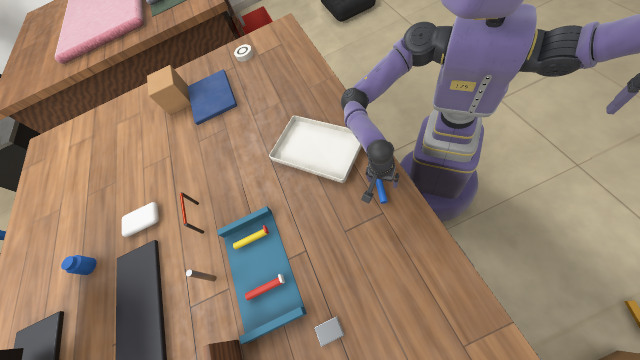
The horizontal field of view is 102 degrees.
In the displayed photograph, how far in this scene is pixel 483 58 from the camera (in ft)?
2.103

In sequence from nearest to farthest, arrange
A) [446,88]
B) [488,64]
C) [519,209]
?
[488,64]
[446,88]
[519,209]

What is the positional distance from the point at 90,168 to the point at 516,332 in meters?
1.649

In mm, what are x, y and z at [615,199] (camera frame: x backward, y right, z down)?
(-1344, 1527, 101)

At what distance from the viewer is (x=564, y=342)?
1.138 metres

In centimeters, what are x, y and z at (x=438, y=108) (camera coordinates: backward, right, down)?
(-90.2, 41.1, -24.8)

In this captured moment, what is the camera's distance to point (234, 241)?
849 mm

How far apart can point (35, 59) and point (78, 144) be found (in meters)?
1.147

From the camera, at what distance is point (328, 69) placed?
1134 millimetres

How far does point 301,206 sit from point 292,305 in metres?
0.295

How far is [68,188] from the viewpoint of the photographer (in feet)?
3.772

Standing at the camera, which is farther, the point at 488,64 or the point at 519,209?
the point at 519,209

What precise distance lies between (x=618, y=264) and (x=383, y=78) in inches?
58.25

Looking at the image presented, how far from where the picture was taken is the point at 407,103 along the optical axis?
6.283 feet

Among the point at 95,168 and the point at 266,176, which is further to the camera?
the point at 95,168

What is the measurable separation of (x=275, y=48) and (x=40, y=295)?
136.2cm

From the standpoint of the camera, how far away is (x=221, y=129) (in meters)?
1.108

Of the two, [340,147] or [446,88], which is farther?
[340,147]

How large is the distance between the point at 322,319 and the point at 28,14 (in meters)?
3.490

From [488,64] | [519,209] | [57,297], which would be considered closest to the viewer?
[488,64]

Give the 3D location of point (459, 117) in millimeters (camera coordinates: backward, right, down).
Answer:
(-945, 507, -227)

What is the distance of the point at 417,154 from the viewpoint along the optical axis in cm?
113.9

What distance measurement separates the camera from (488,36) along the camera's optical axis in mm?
616
